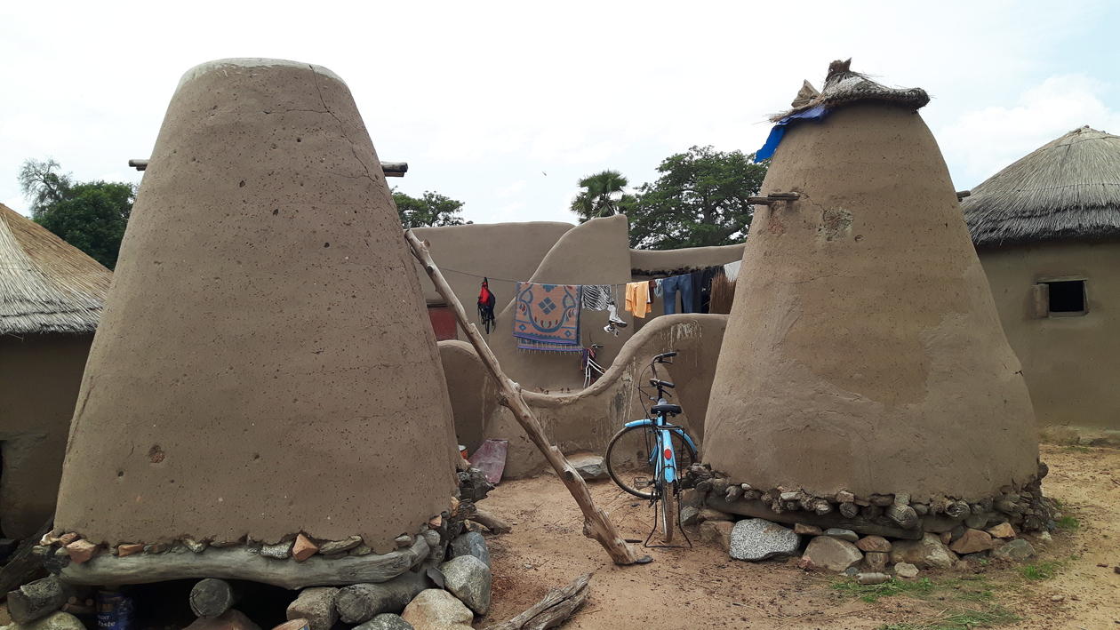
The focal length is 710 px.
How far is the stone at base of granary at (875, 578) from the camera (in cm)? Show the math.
Opposite edges: (856, 577), (890, 577)
Physical span ~ 22.2 cm
Apparent span = 890 - 856 = 34 px
Distance = focal length * physical span / apparent span = 710 * 22.2 / 34 = 463.6 cm
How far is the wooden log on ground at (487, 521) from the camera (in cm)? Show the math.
Opposite edges: (471, 512), (509, 532)
Physical span ~ 35.9 cm
Apparent span = sqrt((509 - 471)**2 + (532 - 512)**2) = 43 px
Distance = focal length * physical span / apparent span = 710 * 35.9 / 43 = 592.8 cm
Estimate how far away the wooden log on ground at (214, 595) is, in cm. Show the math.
Opposite edges: (188, 598), (234, 598)
Physical span ~ 22.8 cm
Apparent span = 234 - 188 = 46 px
Distance = focal length * physical span / apparent span = 710 * 22.8 / 46 = 351.9 cm
